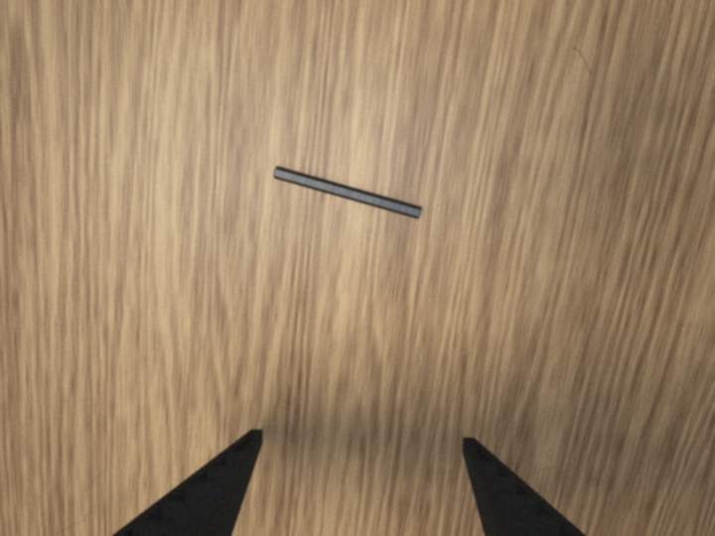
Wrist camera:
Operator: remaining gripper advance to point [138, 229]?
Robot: ~0.6 centimeters
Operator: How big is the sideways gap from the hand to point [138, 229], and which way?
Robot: left 6.8 centimeters
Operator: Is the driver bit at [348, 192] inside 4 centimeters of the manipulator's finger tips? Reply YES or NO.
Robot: NO
